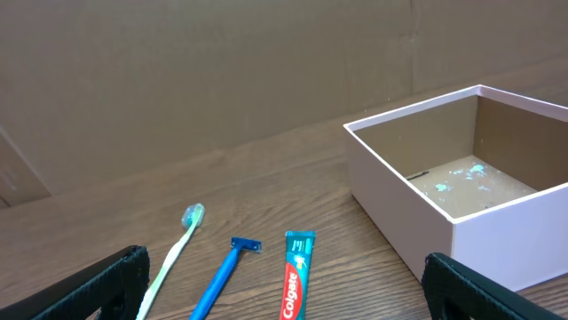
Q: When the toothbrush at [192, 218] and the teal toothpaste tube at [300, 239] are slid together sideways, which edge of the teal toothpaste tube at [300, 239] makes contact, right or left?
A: left
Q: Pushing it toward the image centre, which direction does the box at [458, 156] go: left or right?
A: left
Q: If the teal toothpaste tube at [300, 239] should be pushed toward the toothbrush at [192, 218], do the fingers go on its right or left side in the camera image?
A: right
